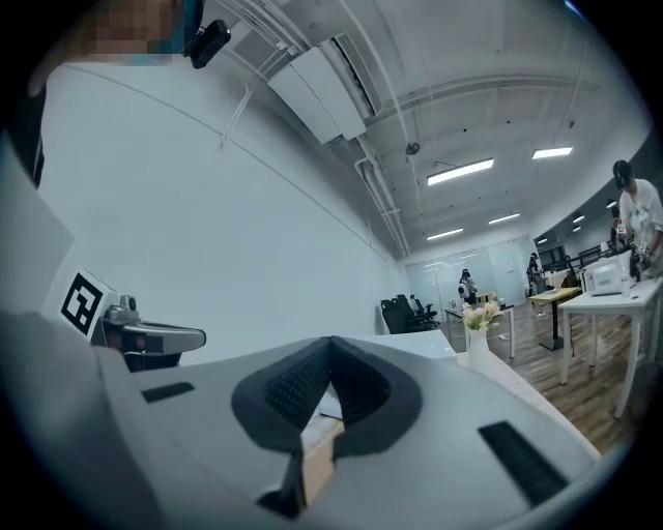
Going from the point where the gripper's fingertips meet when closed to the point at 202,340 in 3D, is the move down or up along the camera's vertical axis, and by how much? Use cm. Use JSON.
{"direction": "down", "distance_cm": 4.8}

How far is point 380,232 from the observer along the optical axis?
13.574 ft

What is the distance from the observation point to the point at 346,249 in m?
1.870

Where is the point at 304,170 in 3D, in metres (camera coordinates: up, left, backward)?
(0.941, 0.274, -1.428)

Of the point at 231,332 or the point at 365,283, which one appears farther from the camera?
the point at 365,283

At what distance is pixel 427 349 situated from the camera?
0.360 m

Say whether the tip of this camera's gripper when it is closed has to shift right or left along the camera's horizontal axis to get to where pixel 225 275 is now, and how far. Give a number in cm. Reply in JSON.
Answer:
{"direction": "left", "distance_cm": 46.5}

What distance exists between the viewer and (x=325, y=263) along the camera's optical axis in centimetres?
138.4

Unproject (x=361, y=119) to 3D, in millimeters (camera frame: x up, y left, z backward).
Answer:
(1465, -302, -1241)

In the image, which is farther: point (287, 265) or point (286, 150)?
point (286, 150)

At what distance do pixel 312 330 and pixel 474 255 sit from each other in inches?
224.68

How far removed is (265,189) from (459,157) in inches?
149.10

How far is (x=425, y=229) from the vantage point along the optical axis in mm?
5162

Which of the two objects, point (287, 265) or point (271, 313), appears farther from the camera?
point (287, 265)

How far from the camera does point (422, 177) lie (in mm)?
2990

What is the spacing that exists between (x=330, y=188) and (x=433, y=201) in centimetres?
366.5

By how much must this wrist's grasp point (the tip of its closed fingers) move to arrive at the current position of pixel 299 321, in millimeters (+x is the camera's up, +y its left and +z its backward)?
(-318, 193, -848)

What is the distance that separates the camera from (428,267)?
4909 mm

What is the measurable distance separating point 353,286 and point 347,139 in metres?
1.681

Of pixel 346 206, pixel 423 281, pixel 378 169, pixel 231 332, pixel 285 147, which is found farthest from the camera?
pixel 423 281

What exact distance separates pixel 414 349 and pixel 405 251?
202.33 inches

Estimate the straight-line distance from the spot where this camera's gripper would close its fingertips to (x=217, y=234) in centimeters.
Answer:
74.7

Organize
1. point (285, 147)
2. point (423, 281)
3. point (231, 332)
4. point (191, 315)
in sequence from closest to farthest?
point (191, 315) < point (231, 332) < point (285, 147) < point (423, 281)

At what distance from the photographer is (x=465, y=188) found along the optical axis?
3272mm

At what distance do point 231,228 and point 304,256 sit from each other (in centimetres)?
55.6

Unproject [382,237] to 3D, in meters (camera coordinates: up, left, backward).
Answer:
(0.722, -1.435, -4.206)

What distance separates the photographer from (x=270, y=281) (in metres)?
0.840
